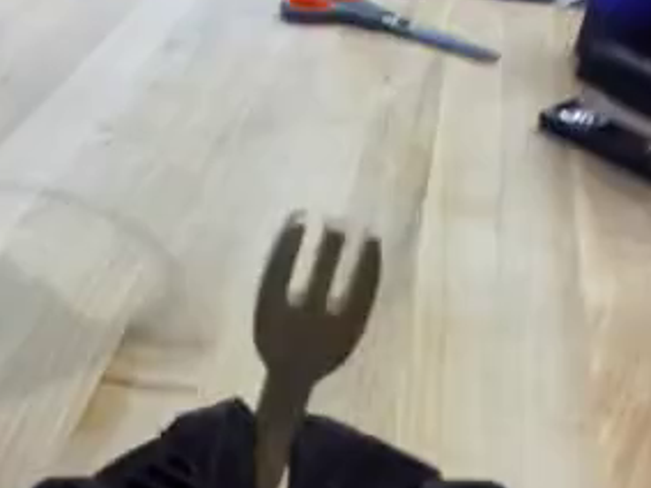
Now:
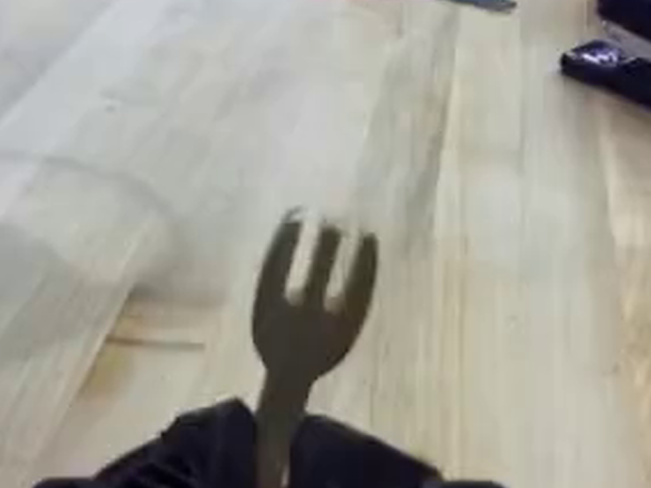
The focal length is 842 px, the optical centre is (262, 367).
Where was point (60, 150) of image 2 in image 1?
[58, 184]
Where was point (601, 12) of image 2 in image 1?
[578, 75]
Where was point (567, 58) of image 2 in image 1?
[545, 116]
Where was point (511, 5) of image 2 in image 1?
[494, 57]
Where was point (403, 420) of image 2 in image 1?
hidden
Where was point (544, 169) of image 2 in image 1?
[521, 224]
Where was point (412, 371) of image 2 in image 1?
[393, 421]
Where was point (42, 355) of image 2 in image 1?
[40, 392]
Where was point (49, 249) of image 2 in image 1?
[47, 285]
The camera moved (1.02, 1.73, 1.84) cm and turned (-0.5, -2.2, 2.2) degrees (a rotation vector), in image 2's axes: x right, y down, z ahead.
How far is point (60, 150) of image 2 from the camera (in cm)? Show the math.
Match in image 1: (58, 184)
Lens distortion: small
With the camera's turn undone = (58, 184) rotated by (0.5, 2.2, -2.2) degrees = (85, 185)
Disparity in y = 185 − 150 = 35 px
Pixels from centre = 185 − 367 = -182 px
Depth = (focal length × move down − pixels from centre × move ahead) / disparity = (842 × 1.73 − (-182) × 1.84) / 35 = (1456.66 − (-334.88)) / 35 = 1791.54 / 35 = 51.2 cm
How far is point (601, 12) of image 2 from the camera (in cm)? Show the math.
Match in image 1: (578, 75)
Lens distortion: small
With the camera's turn undone = (578, 75) rotated by (0.5, 2.2, -2.2) degrees = (605, 49)
Disparity in y = 49 − 12 = 37 px
Pixels from centre = 49 − 367 = -318 px
Depth = (focal length × move down − pixels from centre × move ahead) / disparity = (842 × 1.73 − (-318) × 1.84) / 37 = (1456.66 − (-585.12)) / 37 = 2041.78 / 37 = 55.2 cm
